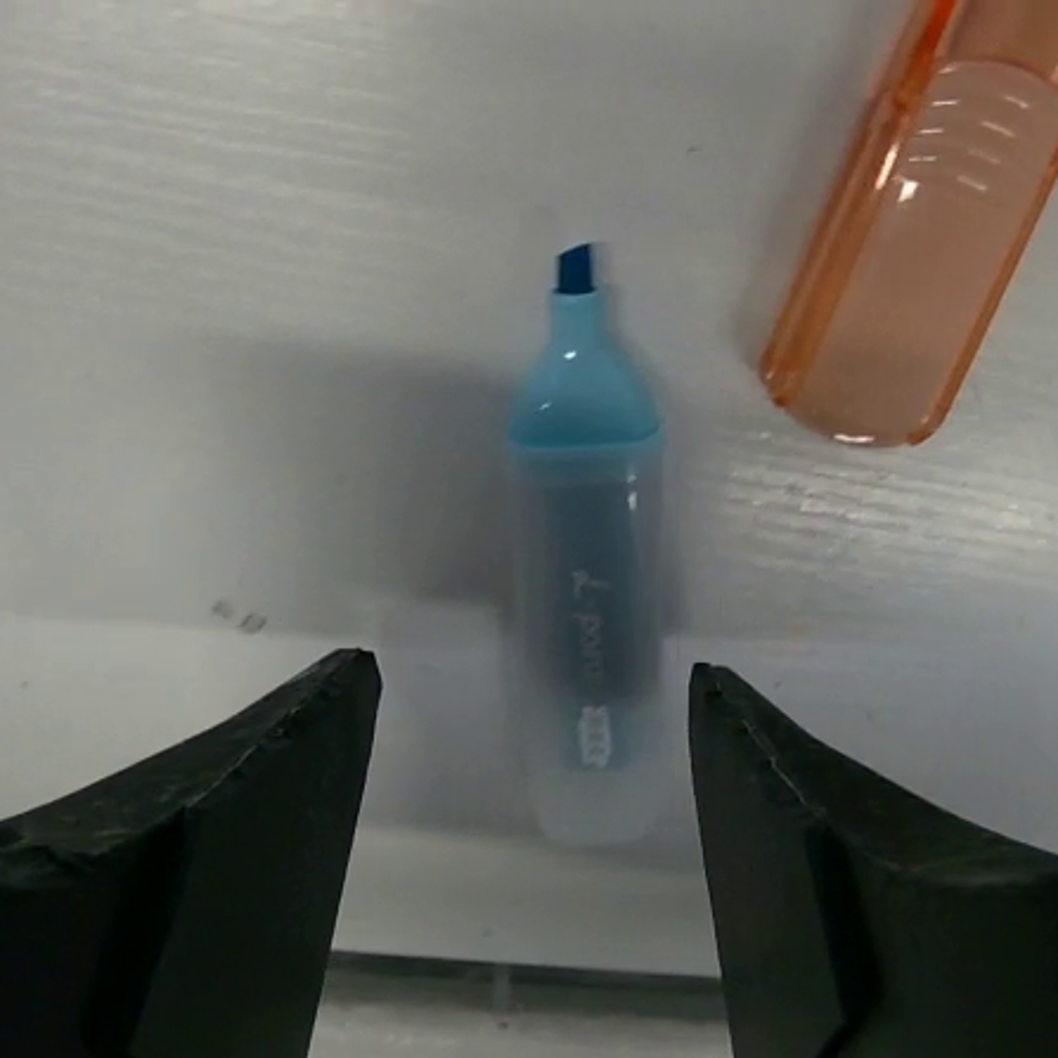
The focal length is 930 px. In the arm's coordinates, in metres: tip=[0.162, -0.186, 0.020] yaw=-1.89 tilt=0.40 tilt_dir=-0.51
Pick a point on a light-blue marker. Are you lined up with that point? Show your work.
Light-blue marker: at (588, 427)
Going straight down, the gripper lands at: (525, 670)
Gap right in the picture ≈ 0.009 m
Gap up in the picture ≈ 0.042 m
Picture right, in the arm's axes = (cos(yaw), sin(yaw)) = (cos(-1.89), sin(-1.89)) = (-0.314, -0.949)
Picture up, in the arm's axes = (-sin(yaw), cos(yaw)) = (0.949, -0.314)
Move = gap right · picture right + gap up · picture up = 0.009 · (-0.314, -0.949) + 0.042 · (0.949, -0.314) = (0.037, -0.022) m
Goal = tip + move = (0.162, -0.186) + (0.037, -0.022) = (0.199, -0.208) m
Distance to move = √(0.037² + (-0.022)²) = 0.043 m
Lined up (within 0.02 m)? 0.043 ≥ 0.02, so no
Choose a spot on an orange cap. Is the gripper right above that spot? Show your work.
Orange cap: at (992, 81)
Going straight down, the gripper lands at: (525, 670)
Gap right in the picture ≈ 0.057 m
Gap up in the picture ≈ 0.085 m
Picture right, in the arm's axes = (cos(yaw), sin(yaw)) = (cos(-1.89), sin(-1.89)) = (-0.314, -0.949)
Picture up, in the arm's axes = (-sin(yaw), cos(yaw)) = (0.949, -0.314)
Move = gap right · picture right + gap up · picture up = 0.057 · (-0.314, -0.949) + 0.085 · (0.949, -0.314) = (0.063, -0.081) m
Goal = tip + move = (0.162, -0.186) + (0.063, -0.081) = (0.225, -0.267) m
Distance to move = √(0.063² + (-0.081)²) = 0.103 m
Lined up (within 0.02 m)? 0.103 ≥ 0.02, so no
